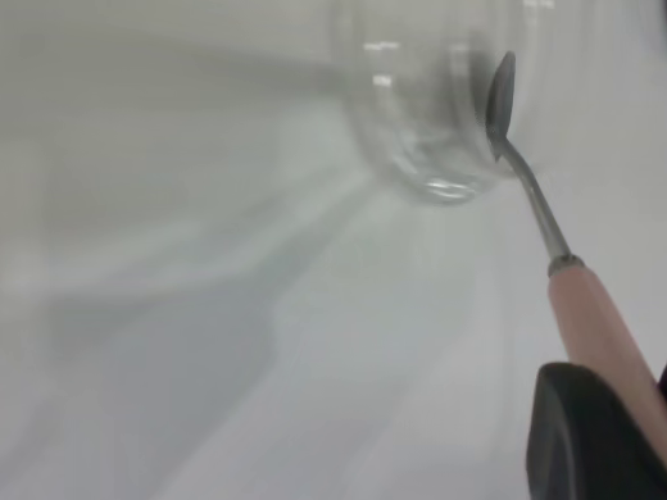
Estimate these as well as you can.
Pixel (296, 366) and pixel (363, 463): how much farther off is the second one? Reply in plain English. -> Approximately 27 millimeters.
Pixel (187, 67) and pixel (311, 472): how much farther off is the second one? Reply in plain English. -> Approximately 47 millimeters.
Pixel (364, 328) and pixel (464, 410): how much farther off is the second one? Reply in plain English. -> Approximately 49 millimeters.
More than 70 millimeters between the camera and pixel (95, 213)? -> Yes.
distance from pixel (296, 366) to pixel (363, 463)? Reply in plain English. -> The distance is about 43 millimeters.
